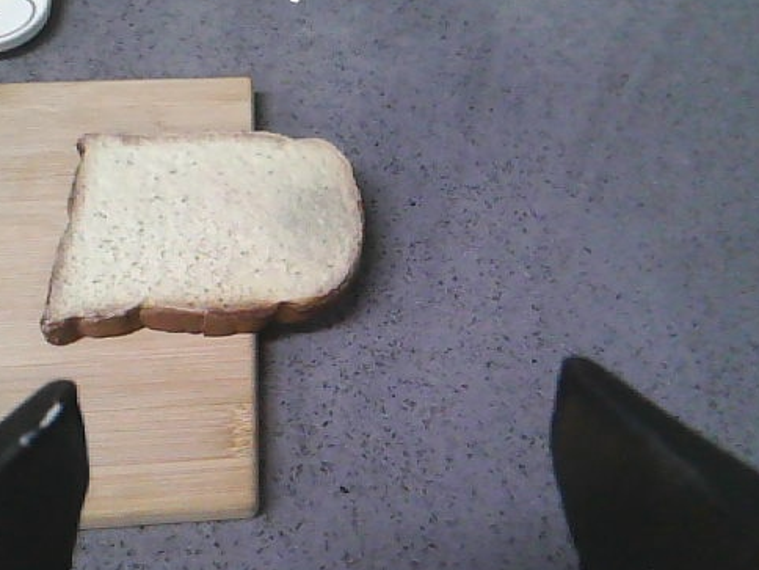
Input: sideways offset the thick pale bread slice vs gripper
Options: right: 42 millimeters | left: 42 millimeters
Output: left: 42 millimeters
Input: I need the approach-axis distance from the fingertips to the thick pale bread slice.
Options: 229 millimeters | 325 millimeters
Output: 229 millimeters
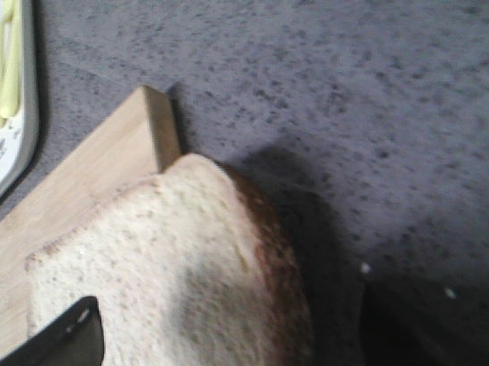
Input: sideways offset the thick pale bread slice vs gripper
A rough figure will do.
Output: Left: 16 millimeters.
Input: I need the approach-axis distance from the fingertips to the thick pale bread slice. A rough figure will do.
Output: 27 millimeters.
